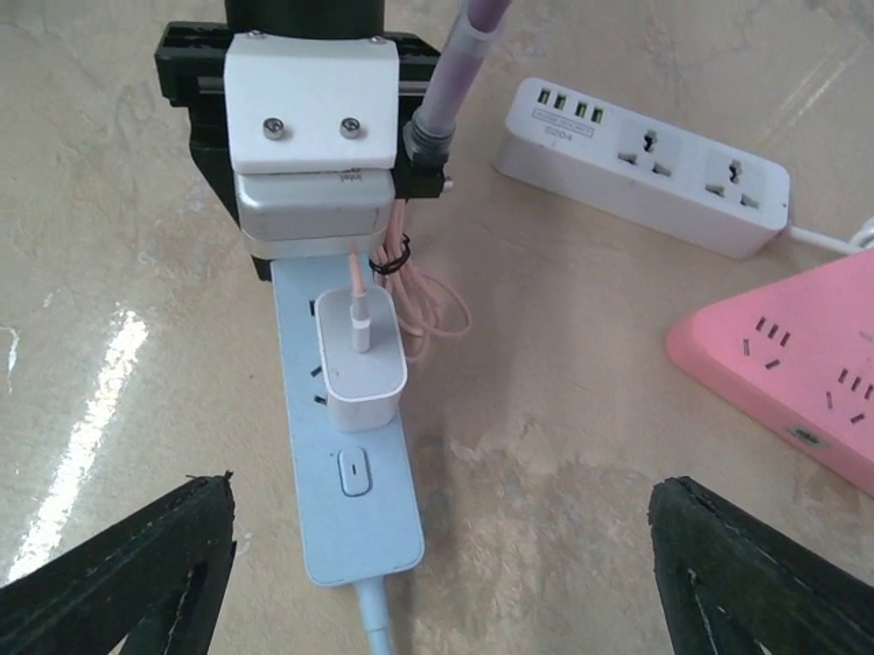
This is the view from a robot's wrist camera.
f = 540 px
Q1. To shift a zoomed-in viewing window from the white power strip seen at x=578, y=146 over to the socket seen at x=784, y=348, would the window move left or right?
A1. right

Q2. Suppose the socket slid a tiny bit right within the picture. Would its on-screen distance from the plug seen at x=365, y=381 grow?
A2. yes

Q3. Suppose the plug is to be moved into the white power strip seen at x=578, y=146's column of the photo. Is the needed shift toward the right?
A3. yes

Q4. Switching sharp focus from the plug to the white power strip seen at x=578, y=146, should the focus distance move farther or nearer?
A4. farther

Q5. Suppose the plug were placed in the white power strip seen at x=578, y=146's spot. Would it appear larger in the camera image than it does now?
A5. no

